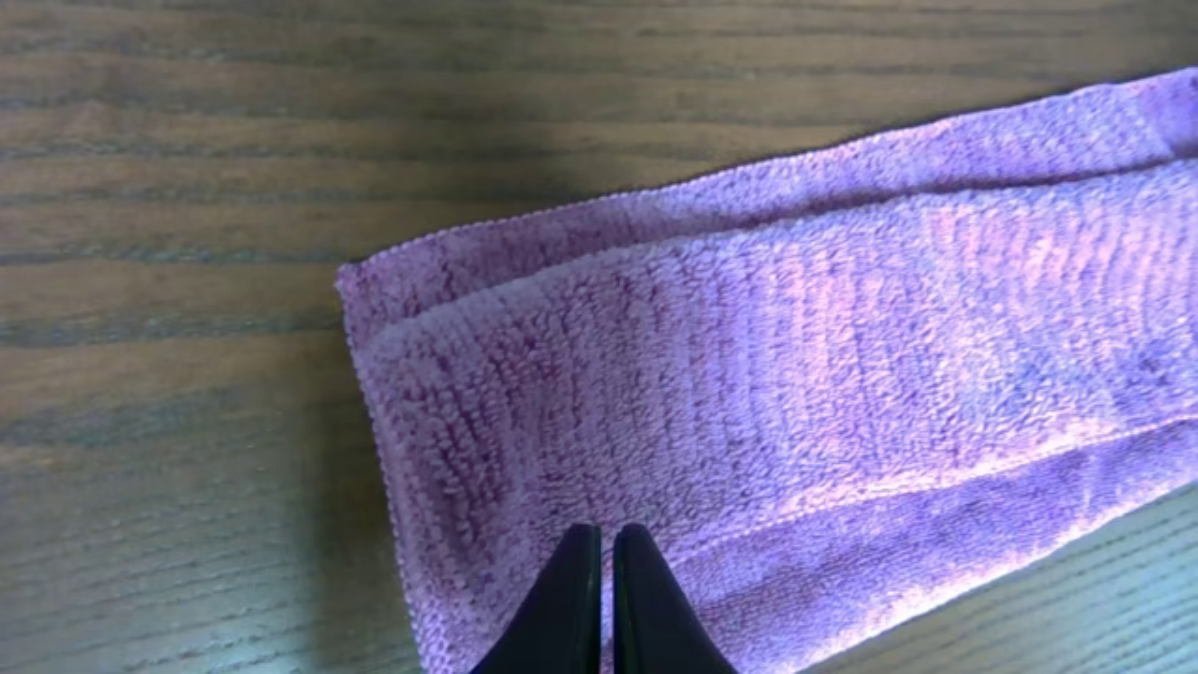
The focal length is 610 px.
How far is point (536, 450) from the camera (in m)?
0.12
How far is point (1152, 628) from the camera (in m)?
0.17
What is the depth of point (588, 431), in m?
0.13
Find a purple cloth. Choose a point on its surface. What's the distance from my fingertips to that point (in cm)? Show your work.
Where the fingertips would meet: at (596, 553), depth ≈ 9.5 cm
Purple cloth: at (826, 358), depth ≈ 14.5 cm
Ahead = object depth - fingertip depth = 14.5 - 9.5 = 5.0 cm
Right of the fingertips ≈ 5.4 cm
Down from the fingertips ≈ -2.9 cm
Distance = √(ahead² + right² + down²) = √(5.0² + 5.4² + (-2.9)²) = 7.9 cm
